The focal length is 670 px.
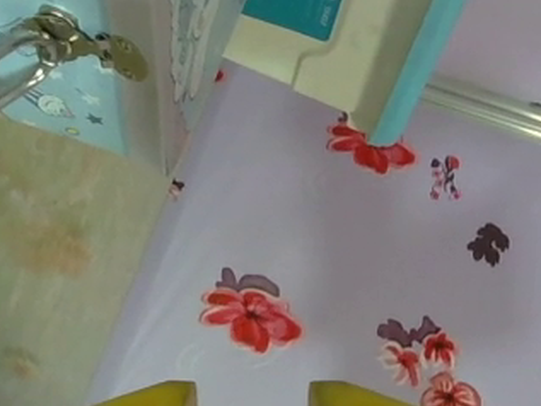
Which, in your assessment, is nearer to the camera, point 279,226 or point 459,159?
point 279,226

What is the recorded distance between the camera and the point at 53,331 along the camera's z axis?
0.466 m

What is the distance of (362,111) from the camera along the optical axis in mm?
454

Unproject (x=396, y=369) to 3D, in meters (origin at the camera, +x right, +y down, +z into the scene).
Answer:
(0.144, 0.189, 0.783)

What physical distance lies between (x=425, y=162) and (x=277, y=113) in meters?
0.206

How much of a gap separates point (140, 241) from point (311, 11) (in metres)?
0.350

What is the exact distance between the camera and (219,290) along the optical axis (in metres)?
0.791

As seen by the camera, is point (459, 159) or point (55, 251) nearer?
point (55, 251)

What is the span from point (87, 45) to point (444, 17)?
245 millimetres

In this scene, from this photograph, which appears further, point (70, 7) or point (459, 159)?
point (459, 159)

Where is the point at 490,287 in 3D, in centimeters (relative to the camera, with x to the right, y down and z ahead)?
(26.7, 10.2, 83.3)

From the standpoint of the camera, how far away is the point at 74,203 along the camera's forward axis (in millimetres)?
411

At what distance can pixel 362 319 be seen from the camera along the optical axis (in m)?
0.800

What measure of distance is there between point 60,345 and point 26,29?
1.180 feet

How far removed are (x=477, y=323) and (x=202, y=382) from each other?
332 millimetres

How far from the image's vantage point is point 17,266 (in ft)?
1.142

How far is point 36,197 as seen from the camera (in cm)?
34.2

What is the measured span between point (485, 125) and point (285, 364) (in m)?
0.428

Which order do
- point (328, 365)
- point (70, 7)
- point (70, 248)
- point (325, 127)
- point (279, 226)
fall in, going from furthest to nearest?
point (325, 127) > point (279, 226) > point (328, 365) > point (70, 248) > point (70, 7)

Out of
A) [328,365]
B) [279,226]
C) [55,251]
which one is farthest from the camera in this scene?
[279,226]

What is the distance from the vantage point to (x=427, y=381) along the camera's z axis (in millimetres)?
781

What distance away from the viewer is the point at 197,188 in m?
0.839

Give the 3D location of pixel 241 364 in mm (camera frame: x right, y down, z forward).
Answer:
(-33, 180, 761)
